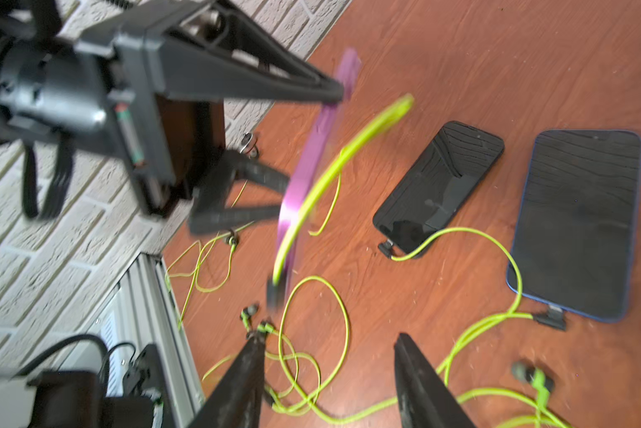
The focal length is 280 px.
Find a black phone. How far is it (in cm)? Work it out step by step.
Position in the image: (454, 163)
Opposite edges: (384, 253), (480, 129)
Size in the image = sqrt((480 - 384)^2 + (253 - 129)^2) = 157 px
Physical size: about 15.7 cm
Distance from the camera = focal length * physical size / size in the image = 280 * 15.7 / 157 = 28.0 cm
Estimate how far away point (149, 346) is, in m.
0.423
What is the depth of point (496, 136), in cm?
28.3
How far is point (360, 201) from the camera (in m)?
0.345
